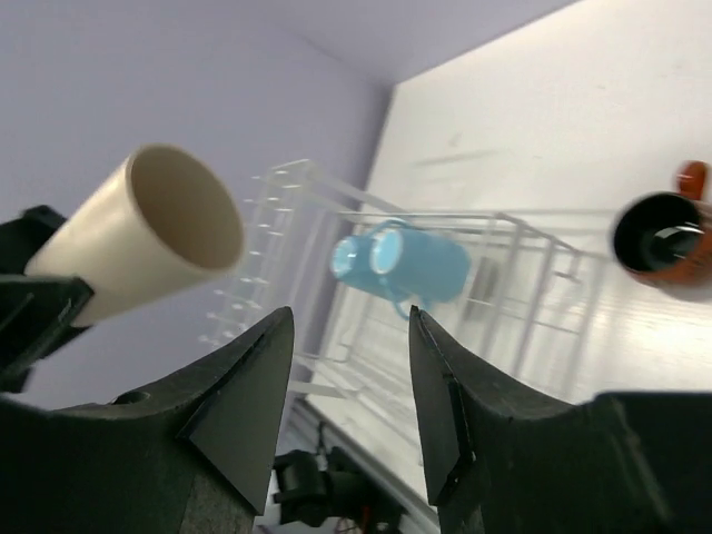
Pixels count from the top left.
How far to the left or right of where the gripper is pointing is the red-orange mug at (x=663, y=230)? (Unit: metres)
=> Approximately 0.278 m to the right.
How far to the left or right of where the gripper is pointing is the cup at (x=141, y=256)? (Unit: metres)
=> Approximately 0.119 m to the left.
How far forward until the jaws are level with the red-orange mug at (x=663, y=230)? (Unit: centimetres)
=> That'd be 19.9 cm.
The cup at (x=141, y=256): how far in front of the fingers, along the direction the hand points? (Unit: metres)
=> 0.075 m or so.
